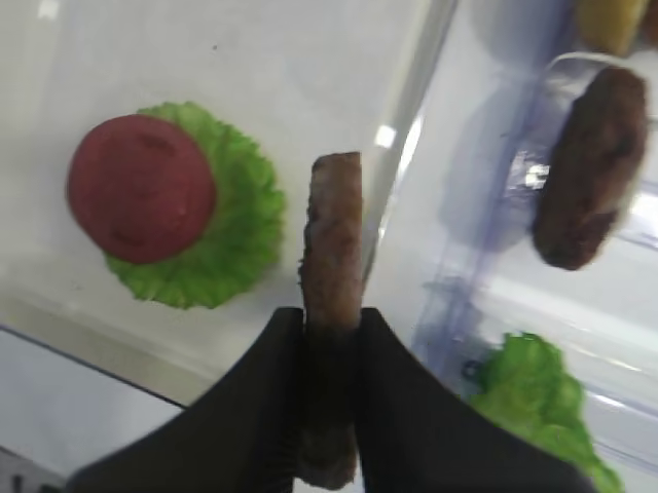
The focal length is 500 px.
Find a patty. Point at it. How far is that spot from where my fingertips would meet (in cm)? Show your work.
Where the fingertips would meet: at (329, 333), depth ≈ 12.2 cm
Patty: at (140, 187), depth ≈ 27.7 cm
Forward = object depth - fingertip depth = 27.7 - 12.2 = 15.5 cm
Right of the fingertips ≈ -10.5 cm
Down from the fingertips ≈ -4.9 cm
Total distance = sqrt(forward^2 + right^2 + down^2) = sqrt(15.5^2 + (-10.5)^2 + (-4.9)^2) = 19.4 cm
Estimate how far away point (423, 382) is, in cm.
8.3
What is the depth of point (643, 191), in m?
0.267
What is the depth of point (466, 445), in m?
0.063
